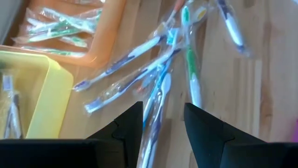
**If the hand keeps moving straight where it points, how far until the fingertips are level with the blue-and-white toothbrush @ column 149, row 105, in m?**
It's 0.111 metres.

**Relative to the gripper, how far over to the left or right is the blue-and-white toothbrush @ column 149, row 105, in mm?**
About 11 millimetres left, I think.

